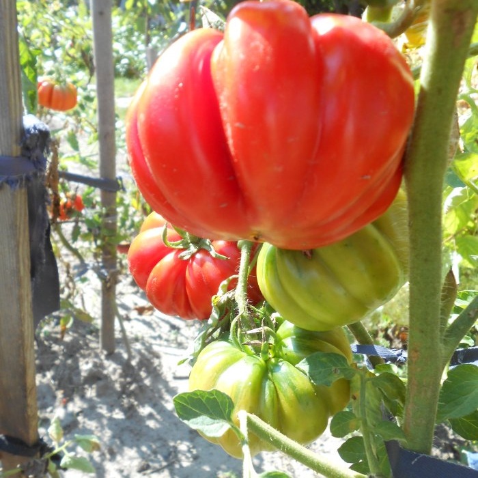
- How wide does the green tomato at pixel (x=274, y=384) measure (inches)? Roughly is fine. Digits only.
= 4
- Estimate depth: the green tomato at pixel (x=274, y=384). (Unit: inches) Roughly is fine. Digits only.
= 19
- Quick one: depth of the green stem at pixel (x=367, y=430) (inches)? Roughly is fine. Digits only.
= 16
